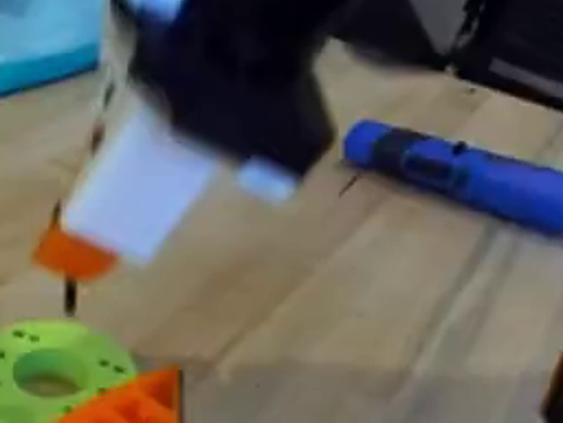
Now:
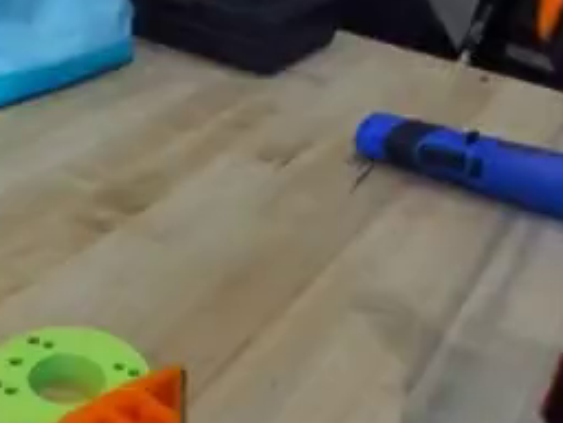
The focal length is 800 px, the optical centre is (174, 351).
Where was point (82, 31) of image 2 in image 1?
[75, 26]
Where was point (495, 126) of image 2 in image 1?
[482, 138]
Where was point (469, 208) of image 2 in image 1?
[454, 218]
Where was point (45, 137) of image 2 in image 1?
[34, 131]
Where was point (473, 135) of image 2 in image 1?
[460, 146]
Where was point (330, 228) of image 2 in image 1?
[317, 232]
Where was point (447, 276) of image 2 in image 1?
[431, 284]
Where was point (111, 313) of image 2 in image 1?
[96, 309]
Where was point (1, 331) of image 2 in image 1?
out of view
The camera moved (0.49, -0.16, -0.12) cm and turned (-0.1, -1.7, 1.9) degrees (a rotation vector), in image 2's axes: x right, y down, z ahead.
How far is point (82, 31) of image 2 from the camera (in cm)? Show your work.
Same point in image 1: (75, 26)
Lens distortion: small
Without the rotation = (75, 26) rotated by (0.1, 1.7, -1.9) degrees = (88, 29)
Disparity in x = 88 - 82 = 6 px, too small to triangulate
Estimated depth ≈ 73.0 cm
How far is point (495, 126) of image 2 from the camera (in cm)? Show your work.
Same point in image 1: (482, 138)
Lens distortion: small
Without the rotation = (482, 138) rotated by (0.1, 1.7, -1.9) degrees = (502, 123)
Disparity in x = 502 - 495 = 7 px, too small to triangulate
Estimated depth ≈ 75.4 cm
